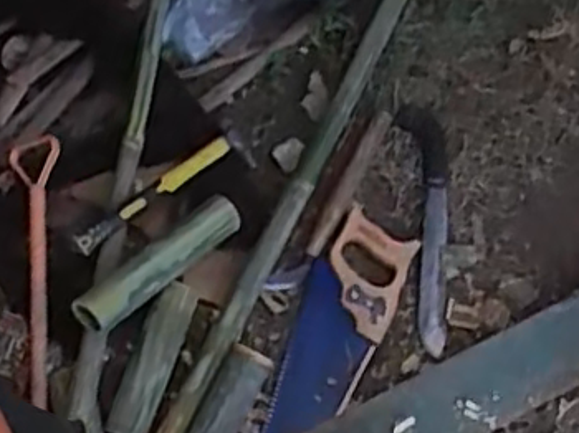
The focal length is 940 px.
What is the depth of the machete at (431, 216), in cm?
137.4
